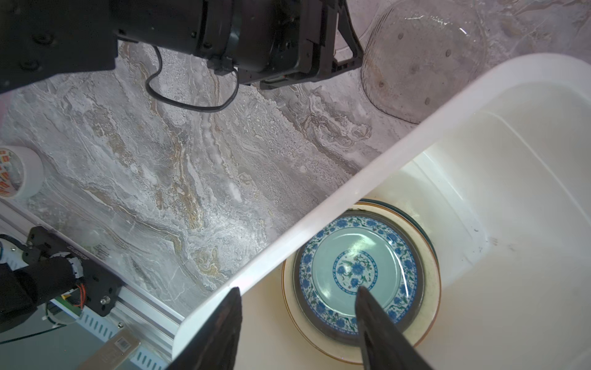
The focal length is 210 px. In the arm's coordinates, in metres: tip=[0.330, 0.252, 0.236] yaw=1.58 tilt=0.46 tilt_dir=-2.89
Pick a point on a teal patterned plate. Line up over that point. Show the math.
Teal patterned plate: pixel (362, 251)
Where the gripper would land: (313, 213)
Error right in the picture ~ 0.062 m
Error up in the picture ~ -0.032 m
Picture right, in the arm's axes = (cos(yaw), sin(yaw)) = (cos(1.58), sin(1.58)) = (-0.009, 1.000)
Picture up, in the arm's axes = (-sin(yaw), cos(yaw)) = (-1.000, -0.009)
Move = error right * picture right + error up * picture up = 0.062 * (-0.009, 1.000) + (-0.032) * (-1.000, -0.009) = (0.031, 0.062) m
New position = tip + move = (0.330, 0.252) + (0.031, 0.062) = (0.361, 0.314) m
Distance to move = sqrt(0.031**2 + 0.062**2) = 0.069 m
Lined up before moving (within 0.02 m)? 0.069 >= 0.02, so no
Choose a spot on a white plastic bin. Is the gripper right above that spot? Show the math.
White plastic bin: pixel (487, 174)
Where the gripper would land: (313, 213)
Error right in the picture ~ 0.185 m
Error up in the picture ~ 0.057 m
Picture right, in the arm's axes = (cos(yaw), sin(yaw)) = (cos(1.58), sin(1.58)) = (-0.009, 1.000)
Picture up, in the arm's axes = (-sin(yaw), cos(yaw)) = (-1.000, -0.009)
Move = error right * picture right + error up * picture up = 0.185 * (-0.009, 1.000) + 0.057 * (-1.000, -0.009) = (-0.059, 0.184) m
New position = tip + move = (0.330, 0.252) + (-0.059, 0.184) = (0.271, 0.436) m
Distance to move = sqrt((-0.059)**2 + 0.184**2) = 0.193 m
Lined up (within 0.02 m)? 0.193 >= 0.02, so no
